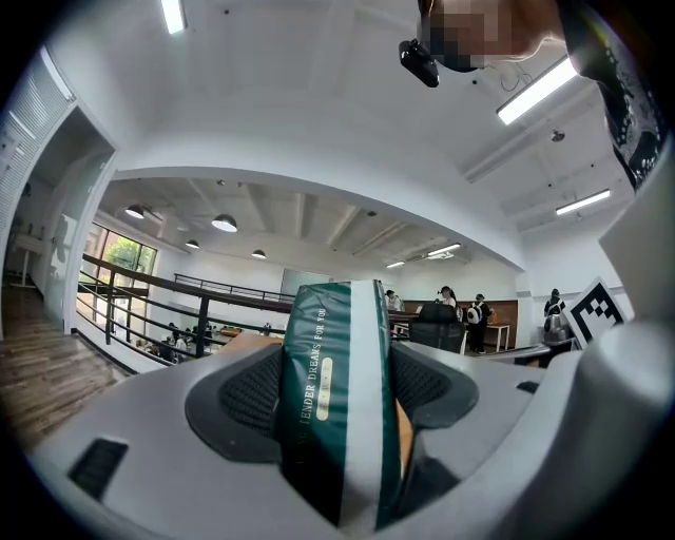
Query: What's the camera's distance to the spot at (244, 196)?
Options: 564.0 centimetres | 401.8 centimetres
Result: 401.8 centimetres
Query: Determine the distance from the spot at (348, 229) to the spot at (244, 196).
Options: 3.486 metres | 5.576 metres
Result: 3.486 metres
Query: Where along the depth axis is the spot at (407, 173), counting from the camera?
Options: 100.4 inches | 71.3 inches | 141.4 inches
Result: 71.3 inches
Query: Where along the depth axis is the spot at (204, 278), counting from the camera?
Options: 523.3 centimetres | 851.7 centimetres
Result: 523.3 centimetres
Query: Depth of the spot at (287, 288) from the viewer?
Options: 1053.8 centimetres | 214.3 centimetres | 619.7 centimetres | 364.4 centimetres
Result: 619.7 centimetres
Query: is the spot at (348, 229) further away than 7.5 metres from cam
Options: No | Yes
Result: No
